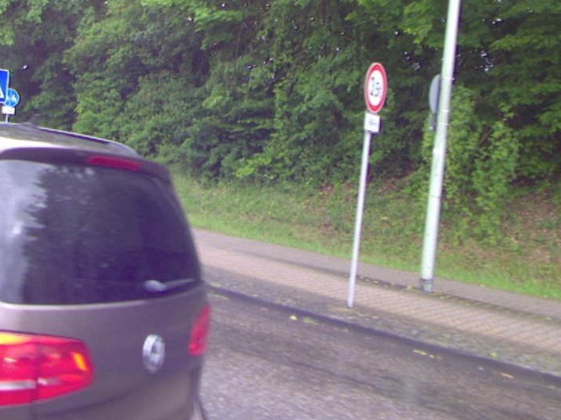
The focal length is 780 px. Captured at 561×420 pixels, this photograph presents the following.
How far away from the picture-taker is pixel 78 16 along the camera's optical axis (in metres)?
28.7

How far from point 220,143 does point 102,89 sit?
21.6 feet

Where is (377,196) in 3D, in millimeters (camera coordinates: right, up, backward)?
(2135, 326, -19033)

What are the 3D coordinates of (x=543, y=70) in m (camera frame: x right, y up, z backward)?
(5.42, 2.89, -17.99)

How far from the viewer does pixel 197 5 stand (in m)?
19.4

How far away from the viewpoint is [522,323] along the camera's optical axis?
11.0 meters

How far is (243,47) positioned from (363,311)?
12.6 meters

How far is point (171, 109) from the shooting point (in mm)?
22889

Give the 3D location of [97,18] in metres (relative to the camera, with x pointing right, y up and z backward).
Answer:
(-6.59, 6.68, -27.48)

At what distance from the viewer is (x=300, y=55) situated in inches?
772

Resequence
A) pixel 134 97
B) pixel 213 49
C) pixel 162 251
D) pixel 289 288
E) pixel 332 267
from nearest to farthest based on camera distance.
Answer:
1. pixel 162 251
2. pixel 289 288
3. pixel 332 267
4. pixel 213 49
5. pixel 134 97

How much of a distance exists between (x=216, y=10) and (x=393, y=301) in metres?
10.3

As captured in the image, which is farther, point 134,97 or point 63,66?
point 63,66

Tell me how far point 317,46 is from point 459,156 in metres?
4.56

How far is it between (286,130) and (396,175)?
2770 millimetres

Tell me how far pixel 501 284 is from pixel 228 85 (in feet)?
29.1

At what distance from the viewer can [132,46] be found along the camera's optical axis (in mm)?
26526

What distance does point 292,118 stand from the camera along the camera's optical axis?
1960 centimetres

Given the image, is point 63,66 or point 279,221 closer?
point 279,221

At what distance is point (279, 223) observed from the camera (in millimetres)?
18864

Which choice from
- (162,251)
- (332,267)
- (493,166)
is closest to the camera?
(162,251)

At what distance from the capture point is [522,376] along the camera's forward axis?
334 inches
